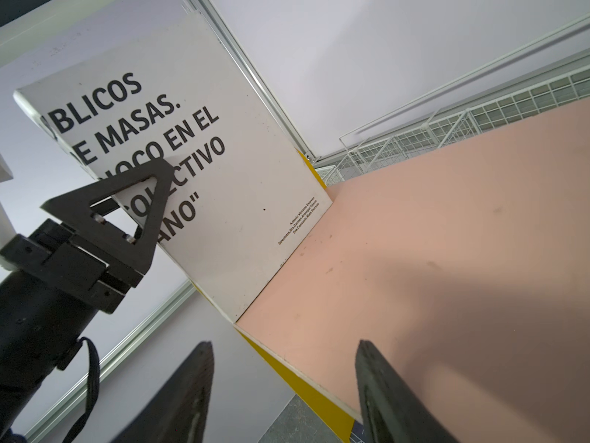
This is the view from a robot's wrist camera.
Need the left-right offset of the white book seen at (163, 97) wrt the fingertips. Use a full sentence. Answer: The lateral shift required before the jaws line up with the white book seen at (163, 97) is 9.5 cm to the left.
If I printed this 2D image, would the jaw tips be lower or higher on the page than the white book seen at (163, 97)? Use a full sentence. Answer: The jaw tips are lower in the 2D image.
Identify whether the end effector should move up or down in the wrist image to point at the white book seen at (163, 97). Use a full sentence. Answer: Pointing the TCP at the white book seen at (163, 97) means moving it in the image up.
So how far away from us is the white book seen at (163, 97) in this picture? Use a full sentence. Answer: The white book seen at (163, 97) appears at a camera distance of 20.3 cm.
